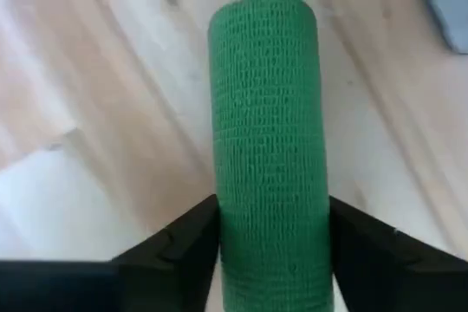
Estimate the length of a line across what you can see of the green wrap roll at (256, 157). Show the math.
Physical span ≈ 3.6 cm
Edges: (214, 160), (325, 153)
Span in pixels = √((325 - 214)² + (160 - 153)²) = 111 px
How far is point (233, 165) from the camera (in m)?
0.086
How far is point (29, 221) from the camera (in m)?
0.115
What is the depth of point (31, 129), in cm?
11.4
